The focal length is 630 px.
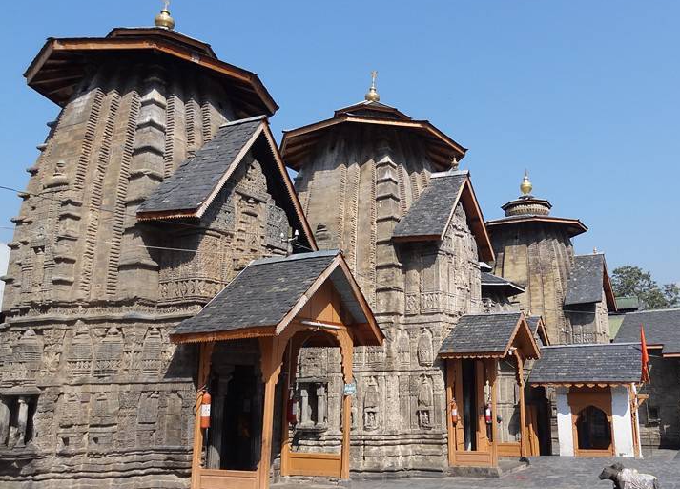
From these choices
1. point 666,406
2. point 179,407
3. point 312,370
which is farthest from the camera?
point 666,406

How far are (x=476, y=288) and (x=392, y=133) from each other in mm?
6598

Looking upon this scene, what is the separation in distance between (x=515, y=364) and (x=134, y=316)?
16784mm

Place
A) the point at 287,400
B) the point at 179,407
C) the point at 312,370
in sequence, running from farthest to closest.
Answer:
1. the point at 312,370
2. the point at 287,400
3. the point at 179,407

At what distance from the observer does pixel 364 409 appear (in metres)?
20.5

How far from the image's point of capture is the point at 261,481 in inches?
492

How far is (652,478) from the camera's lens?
11.6m

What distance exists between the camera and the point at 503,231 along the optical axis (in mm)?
37072

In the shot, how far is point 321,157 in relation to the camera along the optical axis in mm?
24189

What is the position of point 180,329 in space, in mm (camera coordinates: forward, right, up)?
(13485, -3392, -1818)

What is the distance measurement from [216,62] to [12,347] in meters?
8.79

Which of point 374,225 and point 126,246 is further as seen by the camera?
point 374,225

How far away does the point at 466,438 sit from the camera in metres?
23.9

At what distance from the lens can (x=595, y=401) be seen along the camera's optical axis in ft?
84.5

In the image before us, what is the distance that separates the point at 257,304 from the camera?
43.6 feet

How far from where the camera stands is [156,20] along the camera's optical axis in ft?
59.6

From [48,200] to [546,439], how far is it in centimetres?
2560

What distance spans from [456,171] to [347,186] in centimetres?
410

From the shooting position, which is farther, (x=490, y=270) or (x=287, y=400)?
(x=490, y=270)

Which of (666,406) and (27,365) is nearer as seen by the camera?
(27,365)

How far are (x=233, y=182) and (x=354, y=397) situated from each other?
873cm

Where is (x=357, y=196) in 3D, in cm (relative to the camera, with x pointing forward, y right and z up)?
(2281, 62, 174)

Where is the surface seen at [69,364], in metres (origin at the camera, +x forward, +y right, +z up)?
(14.34, -6.13, -2.71)
